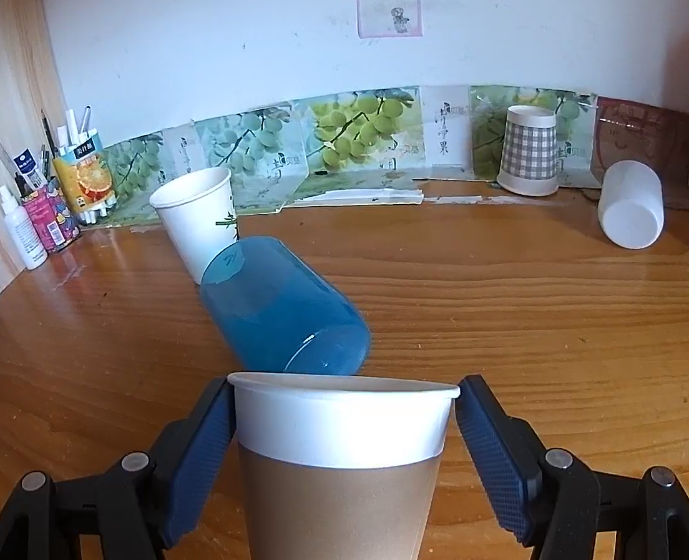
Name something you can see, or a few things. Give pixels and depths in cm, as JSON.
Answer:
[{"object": "brown sleeve", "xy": [340, 502], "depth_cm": 8.0}, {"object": "blue plastic cup", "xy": [281, 315], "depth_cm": 18.8}, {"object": "white cup", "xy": [630, 212], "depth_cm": 24.7}, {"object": "checked cup", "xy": [530, 150], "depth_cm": 33.8}]

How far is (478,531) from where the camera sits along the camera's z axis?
0.437ft

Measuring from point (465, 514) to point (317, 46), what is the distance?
1.500 ft

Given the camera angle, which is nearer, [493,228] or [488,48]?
[493,228]

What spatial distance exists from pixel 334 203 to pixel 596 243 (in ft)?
0.869

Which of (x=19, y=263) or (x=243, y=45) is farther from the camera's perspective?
(x=19, y=263)

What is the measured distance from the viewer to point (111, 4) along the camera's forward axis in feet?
1.229

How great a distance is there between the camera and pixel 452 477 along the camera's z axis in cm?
15.8

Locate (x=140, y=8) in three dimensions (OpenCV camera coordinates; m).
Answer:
(-0.285, -0.377, 0.379)

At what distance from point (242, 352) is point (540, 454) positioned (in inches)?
6.06

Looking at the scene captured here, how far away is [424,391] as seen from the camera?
8.7 centimetres

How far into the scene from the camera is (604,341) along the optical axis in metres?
0.202

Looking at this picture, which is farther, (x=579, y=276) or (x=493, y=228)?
(x=493, y=228)

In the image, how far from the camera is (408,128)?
1.410 ft

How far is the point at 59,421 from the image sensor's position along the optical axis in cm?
20.9

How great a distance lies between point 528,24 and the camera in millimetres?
318

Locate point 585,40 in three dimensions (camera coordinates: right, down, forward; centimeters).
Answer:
(26.9, -26.9, 30.6)

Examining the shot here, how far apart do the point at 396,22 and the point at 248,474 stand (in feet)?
1.426
